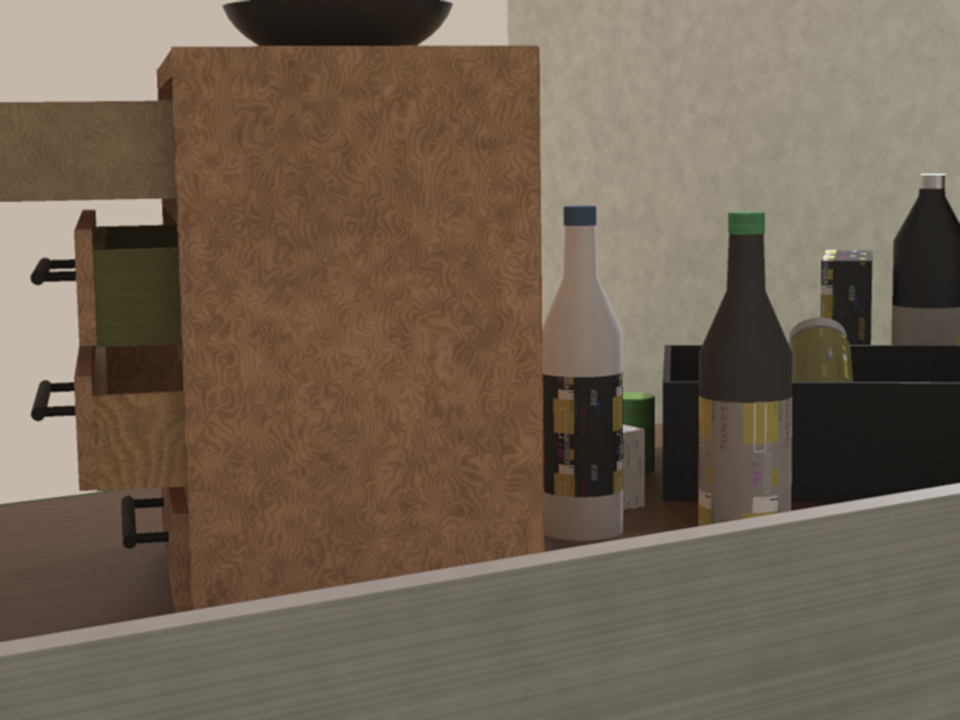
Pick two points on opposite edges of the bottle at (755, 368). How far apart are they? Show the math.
Actual size ≈ 7.4 cm
Endpoints: (699, 368), (791, 368)
Apparent size = 791 - 699 = 92 px
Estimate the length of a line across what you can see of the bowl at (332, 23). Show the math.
Actual size ≈ 16.3 cm
Endpoints: (231, 23), (443, 23)
Apparent size = 443 - 231 = 212 px
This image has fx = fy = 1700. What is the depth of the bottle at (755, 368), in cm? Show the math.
Distance = focal length × actual size / apparent size = 1700 × 7.4 / 92 = 136.7 cm
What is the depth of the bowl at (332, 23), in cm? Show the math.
Distance = focal length × actual size / apparent size = 1700 × 16.3 / 212 = 130.7 cm
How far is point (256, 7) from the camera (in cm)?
126.8
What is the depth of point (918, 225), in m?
2.010
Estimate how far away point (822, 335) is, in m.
1.796
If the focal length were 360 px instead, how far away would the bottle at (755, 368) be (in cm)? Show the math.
Distance = focal length × actual size / apparent size = 360 × 7.4 / 92 = 29.0 cm
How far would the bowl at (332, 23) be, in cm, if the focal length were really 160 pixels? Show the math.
Distance = focal length × actual size / apparent size = 160 × 16.3 / 212 = 12.3 cm
